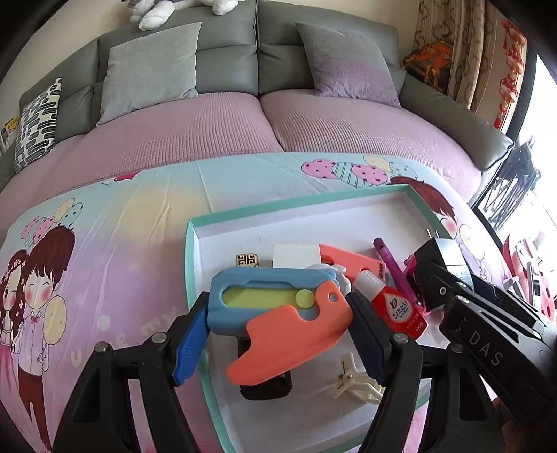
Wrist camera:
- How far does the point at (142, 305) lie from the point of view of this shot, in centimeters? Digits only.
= 17.1
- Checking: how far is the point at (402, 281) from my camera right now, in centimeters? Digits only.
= 17.2
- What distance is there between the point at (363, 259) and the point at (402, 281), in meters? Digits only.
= 0.044
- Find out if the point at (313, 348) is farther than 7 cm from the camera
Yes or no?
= yes
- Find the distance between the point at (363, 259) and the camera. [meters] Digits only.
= 0.187
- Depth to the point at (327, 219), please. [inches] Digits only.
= 9.5
